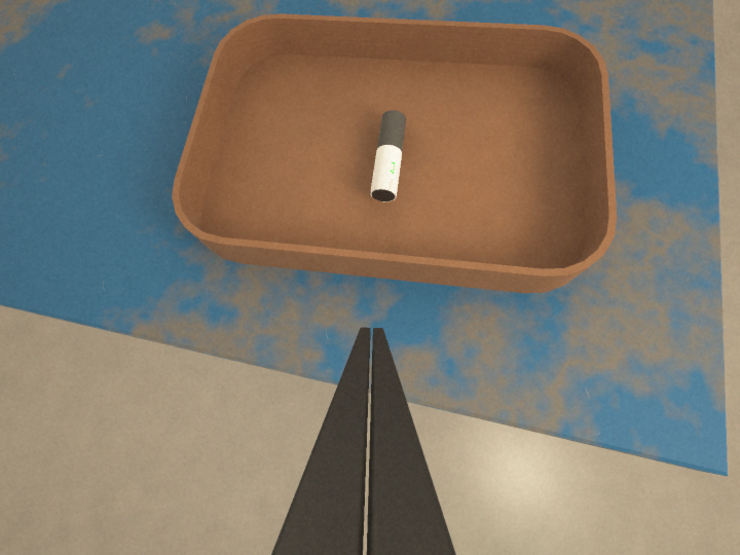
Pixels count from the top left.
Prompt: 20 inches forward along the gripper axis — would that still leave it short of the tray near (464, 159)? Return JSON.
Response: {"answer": false}

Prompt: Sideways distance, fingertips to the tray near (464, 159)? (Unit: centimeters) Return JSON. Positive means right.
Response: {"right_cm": 6.4}

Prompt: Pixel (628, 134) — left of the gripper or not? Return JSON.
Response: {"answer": false}

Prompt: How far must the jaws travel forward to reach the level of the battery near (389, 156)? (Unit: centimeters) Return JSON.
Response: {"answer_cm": 20.4}

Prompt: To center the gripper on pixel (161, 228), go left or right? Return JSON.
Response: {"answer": "left"}

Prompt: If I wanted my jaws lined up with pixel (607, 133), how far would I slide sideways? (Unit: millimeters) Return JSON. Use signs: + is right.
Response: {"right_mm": 148}

